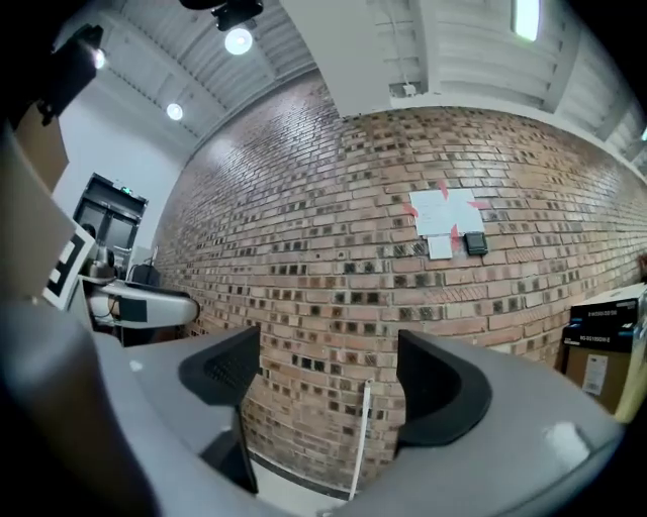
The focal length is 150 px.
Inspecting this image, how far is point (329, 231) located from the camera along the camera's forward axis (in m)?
0.715

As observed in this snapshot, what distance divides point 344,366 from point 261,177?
134.4 cm

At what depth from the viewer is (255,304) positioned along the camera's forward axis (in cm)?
77.1

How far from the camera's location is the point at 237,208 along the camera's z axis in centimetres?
110.8

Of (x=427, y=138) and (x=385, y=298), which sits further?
(x=427, y=138)

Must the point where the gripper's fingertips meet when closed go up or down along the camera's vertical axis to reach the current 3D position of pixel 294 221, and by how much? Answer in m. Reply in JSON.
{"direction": "up", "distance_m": 0.241}

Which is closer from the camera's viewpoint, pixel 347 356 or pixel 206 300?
pixel 347 356

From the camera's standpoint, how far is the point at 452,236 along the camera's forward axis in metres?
0.498

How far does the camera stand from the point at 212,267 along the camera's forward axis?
1.041 meters

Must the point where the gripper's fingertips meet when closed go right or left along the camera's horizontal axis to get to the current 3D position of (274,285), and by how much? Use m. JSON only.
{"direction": "left", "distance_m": 0.256}

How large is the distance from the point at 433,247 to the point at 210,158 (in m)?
3.460

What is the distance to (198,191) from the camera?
1.763m

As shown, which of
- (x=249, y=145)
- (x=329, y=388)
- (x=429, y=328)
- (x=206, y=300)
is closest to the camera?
(x=429, y=328)

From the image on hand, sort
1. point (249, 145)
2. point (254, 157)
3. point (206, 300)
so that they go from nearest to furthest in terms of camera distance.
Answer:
point (206, 300) < point (254, 157) < point (249, 145)

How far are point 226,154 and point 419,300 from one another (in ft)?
8.692

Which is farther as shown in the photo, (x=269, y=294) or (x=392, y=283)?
(x=269, y=294)

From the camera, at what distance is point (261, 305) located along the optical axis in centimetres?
75.3

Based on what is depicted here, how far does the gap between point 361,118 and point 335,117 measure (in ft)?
0.815

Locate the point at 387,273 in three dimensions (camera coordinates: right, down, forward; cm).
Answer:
(24.1, 6.7, 56.9)

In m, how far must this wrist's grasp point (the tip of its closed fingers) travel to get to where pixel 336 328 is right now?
0.537

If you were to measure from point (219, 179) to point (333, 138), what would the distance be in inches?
56.94

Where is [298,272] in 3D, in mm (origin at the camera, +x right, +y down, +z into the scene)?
(-129, 78, 720)

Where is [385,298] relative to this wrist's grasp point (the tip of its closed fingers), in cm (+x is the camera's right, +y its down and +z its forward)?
(23.4, 10.8, 43.9)

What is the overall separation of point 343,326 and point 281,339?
31.3 centimetres

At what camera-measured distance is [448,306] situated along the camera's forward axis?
448 millimetres

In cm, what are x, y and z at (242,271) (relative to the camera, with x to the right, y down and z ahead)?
(-52.2, 9.6, 88.2)

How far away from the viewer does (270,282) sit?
30.29 inches
